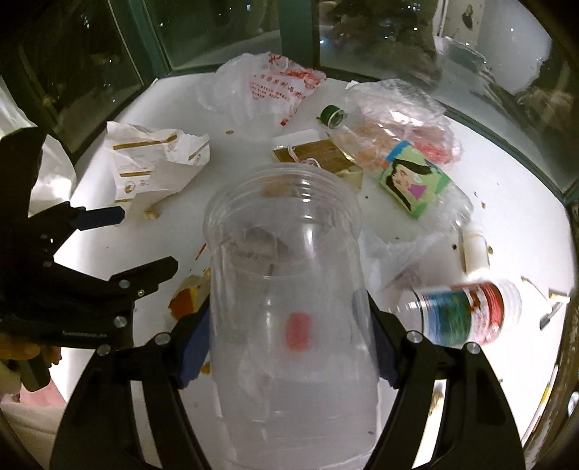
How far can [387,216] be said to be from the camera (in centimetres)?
23.1

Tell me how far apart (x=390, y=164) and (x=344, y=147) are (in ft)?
0.199

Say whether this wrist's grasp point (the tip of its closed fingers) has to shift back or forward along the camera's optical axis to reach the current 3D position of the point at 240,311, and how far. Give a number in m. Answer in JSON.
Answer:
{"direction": "back", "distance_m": 0.038}

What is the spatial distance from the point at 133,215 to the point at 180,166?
111 mm

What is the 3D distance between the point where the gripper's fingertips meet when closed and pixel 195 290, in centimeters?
10.8

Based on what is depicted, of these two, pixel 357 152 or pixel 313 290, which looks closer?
pixel 313 290

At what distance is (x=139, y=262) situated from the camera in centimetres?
22.8

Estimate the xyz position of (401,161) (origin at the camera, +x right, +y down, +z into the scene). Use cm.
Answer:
(11.7, -7.9, 19.5)

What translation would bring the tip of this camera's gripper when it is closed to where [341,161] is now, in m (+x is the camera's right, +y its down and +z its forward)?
(0.058, -0.120, 0.094)

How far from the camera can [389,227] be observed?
0.225 meters

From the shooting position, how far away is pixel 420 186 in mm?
187

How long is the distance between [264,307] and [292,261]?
0.023m

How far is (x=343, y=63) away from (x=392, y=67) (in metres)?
0.106

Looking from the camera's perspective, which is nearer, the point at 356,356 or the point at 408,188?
the point at 356,356

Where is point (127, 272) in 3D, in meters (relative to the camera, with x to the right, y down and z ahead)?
(-0.093, 0.020, 0.104)

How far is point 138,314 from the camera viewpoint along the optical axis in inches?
7.91

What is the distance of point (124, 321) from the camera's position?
8.3cm

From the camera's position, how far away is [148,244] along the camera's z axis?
23.7cm

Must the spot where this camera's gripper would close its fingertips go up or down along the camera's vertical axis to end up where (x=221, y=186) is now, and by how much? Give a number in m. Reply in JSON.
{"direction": "up", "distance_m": 0.102}

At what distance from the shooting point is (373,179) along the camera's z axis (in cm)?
25.3

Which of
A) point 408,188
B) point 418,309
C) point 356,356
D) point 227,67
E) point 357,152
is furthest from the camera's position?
point 227,67

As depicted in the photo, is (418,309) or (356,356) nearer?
(356,356)

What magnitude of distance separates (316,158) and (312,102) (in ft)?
0.603

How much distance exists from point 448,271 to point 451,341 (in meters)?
0.107

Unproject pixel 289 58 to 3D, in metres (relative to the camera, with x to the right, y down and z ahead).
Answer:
(0.005, -0.400, 0.369)

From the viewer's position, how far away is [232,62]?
10.57 inches

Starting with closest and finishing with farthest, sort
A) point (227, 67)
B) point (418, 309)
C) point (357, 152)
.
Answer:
point (418, 309) → point (357, 152) → point (227, 67)
